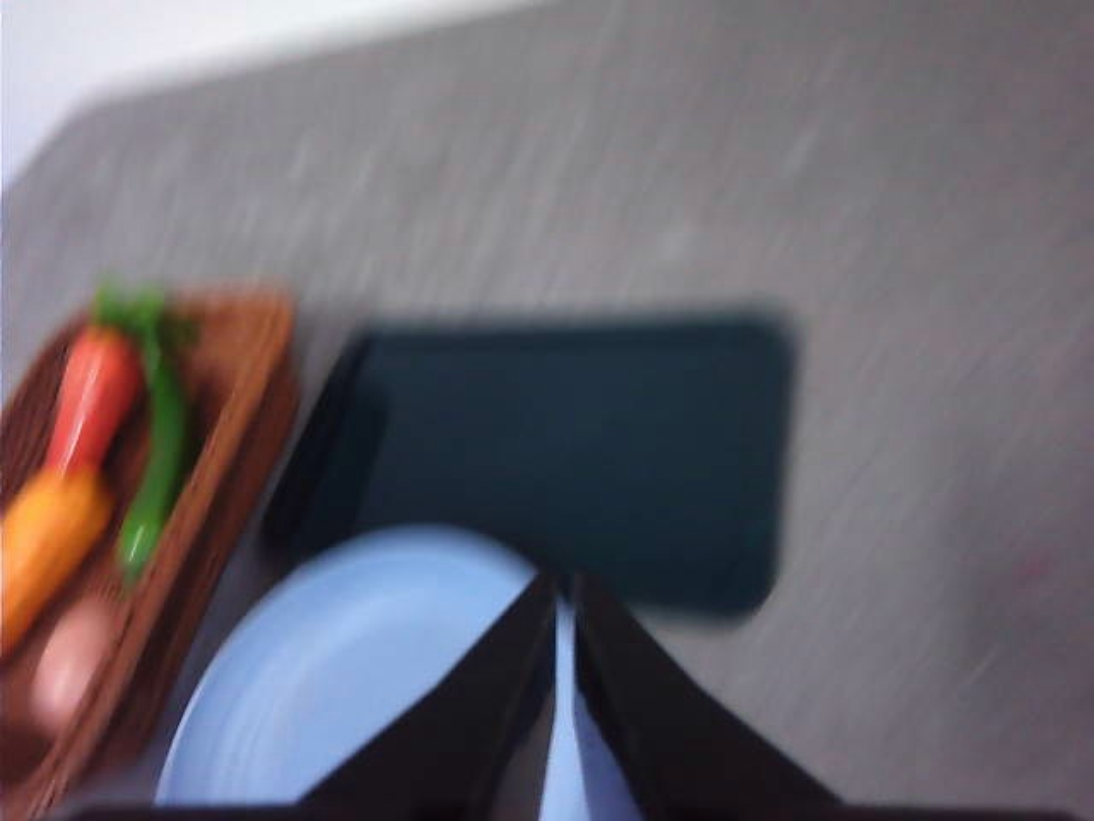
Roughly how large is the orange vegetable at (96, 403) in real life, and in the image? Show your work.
Actual size ≈ 8.4 cm
Opposite edges: (79, 468), (115, 331)
Size in the image = √((115 - 79)² + (468 - 331)²) = 142 px
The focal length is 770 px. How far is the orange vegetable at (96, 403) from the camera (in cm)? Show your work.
Distance = focal length · actual size / size in the image = 770 · 8.4 / 142 = 45.5 cm
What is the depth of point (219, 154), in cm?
70.2
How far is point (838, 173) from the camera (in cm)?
43.0
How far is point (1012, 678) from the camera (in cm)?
26.9
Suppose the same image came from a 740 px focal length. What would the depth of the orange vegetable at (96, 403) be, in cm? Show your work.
Distance = focal length · actual size / size in the image = 740 · 8.4 / 142 = 43.8 cm
